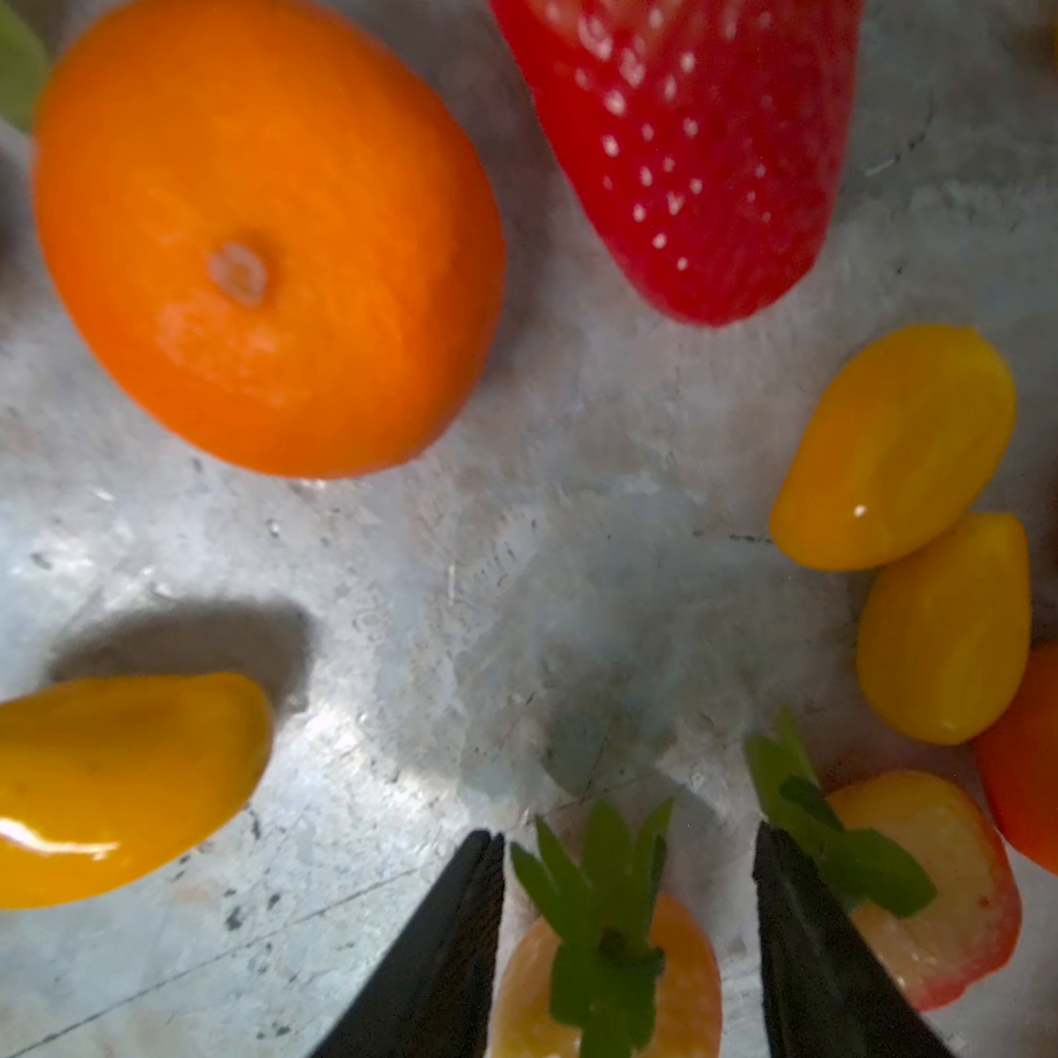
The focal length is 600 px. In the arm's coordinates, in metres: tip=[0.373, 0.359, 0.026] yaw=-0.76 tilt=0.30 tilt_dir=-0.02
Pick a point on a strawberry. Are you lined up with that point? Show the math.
Strawberry: at (691, 97)
Spot straight below the gripper: (599, 794)
Gap right in the image ≈ 0.003 m
Gap up in the image ≈ 0.097 m
Image right, in the arm's axes = (cos(yaw), sin(yaw)) = (cos(-0.76), sin(-0.76)) = (0.725, -0.689)
Image up, in the arm's axes = (-sin(yaw), cos(yaw)) = (0.689, 0.725)
Move = gap right × image right + gap up × image up = 0.003 × (0.725, -0.689) + 0.097 × (0.689, 0.725) = (0.069, 0.068) m
New position = tip + move = (0.373, 0.359) + (0.069, 0.068) = (0.442, 0.427) m
Length of the move = √(0.069² + 0.068²) = 0.097 m
Lined up (within 0.02 m)? 0.097 ≥ 0.02, so no
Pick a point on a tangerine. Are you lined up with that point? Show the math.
Tangerine: at (266, 215)
Spot straight below the gripper: (599, 794)
Gap right in the image ≈ -0.035 m
Gap up in the image ≈ 0.084 m
Image right, in the arm's axes = (cos(yaw), sin(yaw)) = (cos(-0.76), sin(-0.76)) = (0.725, -0.689)
Image up, in the arm's axes = (-sin(yaw), cos(yaw)) = (0.689, 0.725)
Move = gap right × image right + gap up × image up = -0.035 × (0.725, -0.689) + 0.084 × (0.689, 0.725) = (0.033, 0.085) m
New position = tip + move = (0.373, 0.359) + (0.033, 0.085) = (0.406, 0.444) m
Length of the move = √(0.033² + 0.085²) = 0.091 m
Lined up (within 0.02 m)? 0.091 ≥ 0.02, so no
